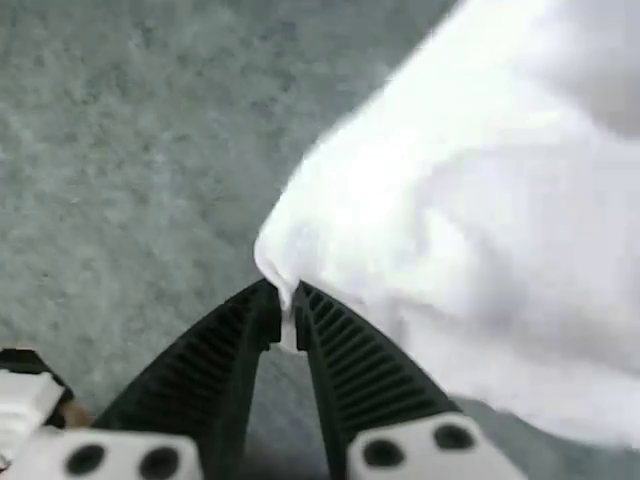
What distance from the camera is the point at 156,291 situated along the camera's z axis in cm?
14.7

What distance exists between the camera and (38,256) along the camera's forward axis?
5.58 inches

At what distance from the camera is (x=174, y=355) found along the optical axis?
0.328 ft

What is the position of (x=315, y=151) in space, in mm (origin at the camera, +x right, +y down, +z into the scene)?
(0, -22, 121)

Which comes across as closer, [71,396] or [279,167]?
[279,167]

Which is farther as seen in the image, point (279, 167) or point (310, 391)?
point (310, 391)

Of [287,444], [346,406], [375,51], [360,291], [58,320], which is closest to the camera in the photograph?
[346,406]

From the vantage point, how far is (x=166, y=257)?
0.460ft

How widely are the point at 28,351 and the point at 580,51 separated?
190 mm

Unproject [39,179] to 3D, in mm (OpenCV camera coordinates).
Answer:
(-78, -15, 129)

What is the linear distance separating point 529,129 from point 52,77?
4.76 inches

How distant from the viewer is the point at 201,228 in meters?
0.135

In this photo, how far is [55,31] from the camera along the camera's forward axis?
11.0cm

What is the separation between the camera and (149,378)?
0.093 metres

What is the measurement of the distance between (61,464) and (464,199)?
0.349 ft

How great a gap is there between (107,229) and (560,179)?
0.128 meters

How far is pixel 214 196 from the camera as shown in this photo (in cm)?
12.9

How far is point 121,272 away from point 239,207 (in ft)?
0.151

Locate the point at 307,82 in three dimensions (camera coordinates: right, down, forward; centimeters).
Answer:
(-0.2, -3.7, 11.2)

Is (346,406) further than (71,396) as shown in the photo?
No

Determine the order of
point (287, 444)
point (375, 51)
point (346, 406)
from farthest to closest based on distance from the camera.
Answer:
1. point (287, 444)
2. point (375, 51)
3. point (346, 406)

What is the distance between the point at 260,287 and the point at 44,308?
0.078m

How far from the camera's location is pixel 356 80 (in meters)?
0.111
